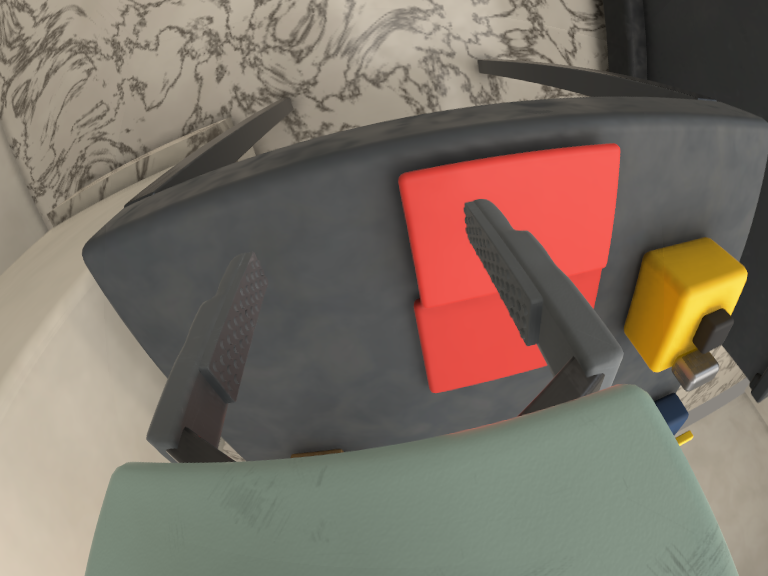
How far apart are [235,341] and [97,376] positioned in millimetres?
319

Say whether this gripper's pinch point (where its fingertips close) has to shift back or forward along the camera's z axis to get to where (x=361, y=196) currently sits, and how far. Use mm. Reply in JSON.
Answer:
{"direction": "forward", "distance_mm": 58}

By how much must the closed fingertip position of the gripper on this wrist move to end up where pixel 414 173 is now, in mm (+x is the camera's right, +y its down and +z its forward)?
(24, -38, 32)

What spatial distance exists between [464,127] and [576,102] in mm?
105

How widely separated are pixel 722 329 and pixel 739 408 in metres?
4.759

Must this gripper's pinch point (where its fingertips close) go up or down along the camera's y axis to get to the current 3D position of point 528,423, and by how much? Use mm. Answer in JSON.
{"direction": "down", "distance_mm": 34}

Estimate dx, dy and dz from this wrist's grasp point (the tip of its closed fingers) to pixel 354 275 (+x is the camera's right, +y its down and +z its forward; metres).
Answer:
(-0.010, 0.009, 0.088)

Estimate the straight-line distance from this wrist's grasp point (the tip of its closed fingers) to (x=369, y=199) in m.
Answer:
0.067

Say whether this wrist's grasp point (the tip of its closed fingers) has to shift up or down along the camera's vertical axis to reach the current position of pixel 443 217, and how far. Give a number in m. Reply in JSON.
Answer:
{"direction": "up", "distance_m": 0.019}

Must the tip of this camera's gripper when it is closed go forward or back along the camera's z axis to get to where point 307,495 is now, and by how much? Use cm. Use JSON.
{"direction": "back", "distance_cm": 9.6}

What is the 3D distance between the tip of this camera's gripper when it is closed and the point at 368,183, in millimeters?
66

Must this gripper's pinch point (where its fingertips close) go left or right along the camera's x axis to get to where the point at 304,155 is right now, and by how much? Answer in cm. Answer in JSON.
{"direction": "left", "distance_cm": 3.7}

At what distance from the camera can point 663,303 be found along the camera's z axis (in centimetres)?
20.8

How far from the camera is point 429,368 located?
26.2cm

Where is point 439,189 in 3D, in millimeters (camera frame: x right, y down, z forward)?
(27, -48, 169)

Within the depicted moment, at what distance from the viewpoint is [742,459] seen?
2.079m

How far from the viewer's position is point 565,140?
0.177 meters

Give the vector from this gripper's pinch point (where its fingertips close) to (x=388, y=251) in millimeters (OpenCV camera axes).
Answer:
(12, -5, 80)

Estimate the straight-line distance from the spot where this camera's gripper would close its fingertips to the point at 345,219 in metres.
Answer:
0.070

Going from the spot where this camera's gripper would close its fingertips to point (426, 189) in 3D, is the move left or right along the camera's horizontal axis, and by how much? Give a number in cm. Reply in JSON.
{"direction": "right", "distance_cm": 3.0}
